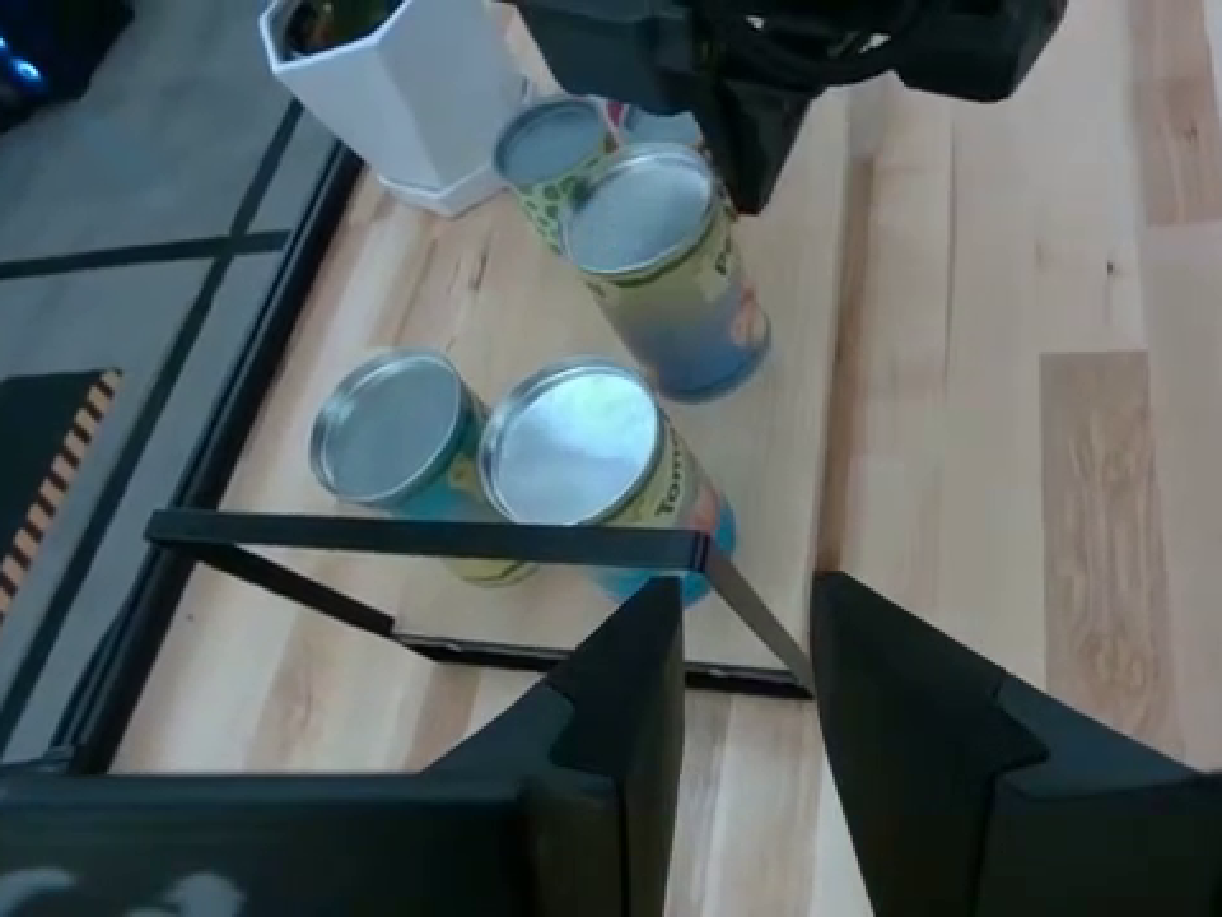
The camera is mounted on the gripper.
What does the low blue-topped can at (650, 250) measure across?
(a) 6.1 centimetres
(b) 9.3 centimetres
a
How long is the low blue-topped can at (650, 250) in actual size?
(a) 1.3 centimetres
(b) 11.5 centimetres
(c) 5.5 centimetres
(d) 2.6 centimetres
b
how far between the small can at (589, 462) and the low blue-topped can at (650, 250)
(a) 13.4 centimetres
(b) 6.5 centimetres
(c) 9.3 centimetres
c
